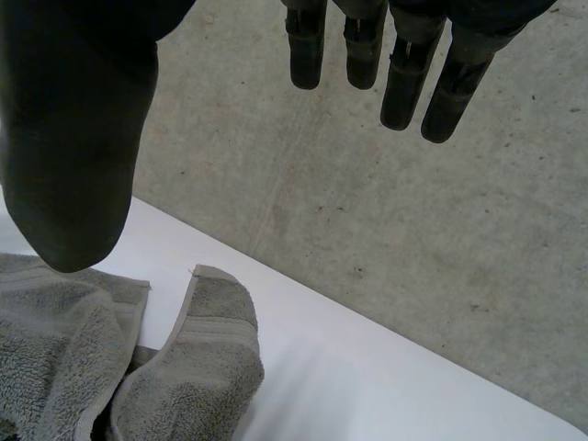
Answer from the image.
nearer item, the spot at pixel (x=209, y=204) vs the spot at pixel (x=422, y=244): the spot at pixel (x=422, y=244)
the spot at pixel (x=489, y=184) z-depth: 0.58 meters
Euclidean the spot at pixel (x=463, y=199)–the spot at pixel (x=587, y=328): 0.27 meters
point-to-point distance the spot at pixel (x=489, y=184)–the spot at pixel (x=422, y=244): 0.14 meters
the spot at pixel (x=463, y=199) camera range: 0.59 meters
